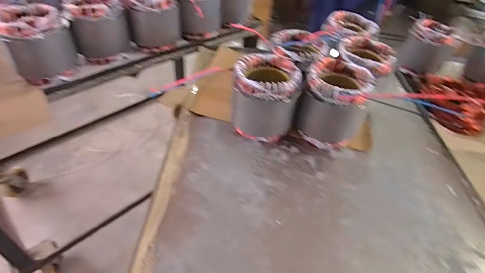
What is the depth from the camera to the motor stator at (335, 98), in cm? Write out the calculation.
Edge pixels: (328, 57), (328, 149)
Actual size across the view ≈ 22.1 cm
Size in pixels = 149 − 57 = 92 px
Focal length ≈ 290 px
Distance = focal length × actual size ÷ size in pixels = 290 × 22.1 ÷ 92 = 69.7 cm
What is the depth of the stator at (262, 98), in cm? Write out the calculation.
Edge pixels: (266, 54), (267, 143)
Actual size across the view ≈ 21.3 cm
Size in pixels = √((267 − 266)² + (143 − 54)²) = 89 px
Distance = focal length × actual size ÷ size in pixels = 290 × 21.3 ÷ 89 = 69.4 cm
